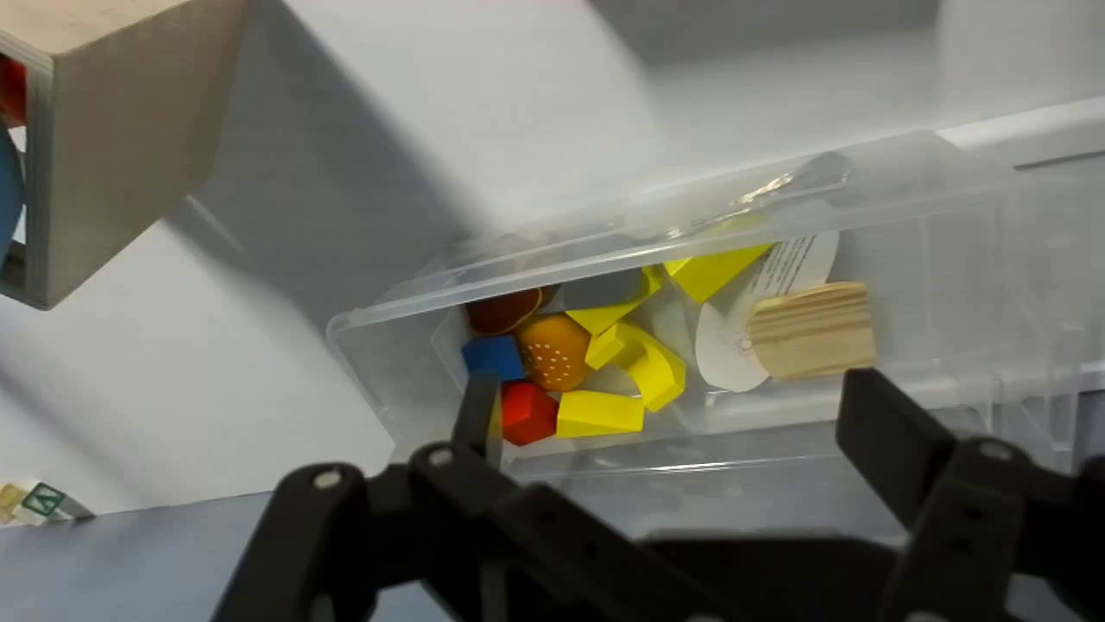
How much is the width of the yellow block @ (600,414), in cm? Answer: The yellow block @ (600,414): about 2.8 cm.
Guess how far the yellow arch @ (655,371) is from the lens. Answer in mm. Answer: 405 mm from the camera.
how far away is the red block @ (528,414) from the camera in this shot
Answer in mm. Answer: The camera is 408 mm from the red block @ (528,414).
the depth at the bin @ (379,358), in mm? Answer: Its depth is about 351 mm.
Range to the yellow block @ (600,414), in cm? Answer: 41.9 cm, roughly.
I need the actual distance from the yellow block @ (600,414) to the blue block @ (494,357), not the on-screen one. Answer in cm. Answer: Estimated: 8.0 cm.
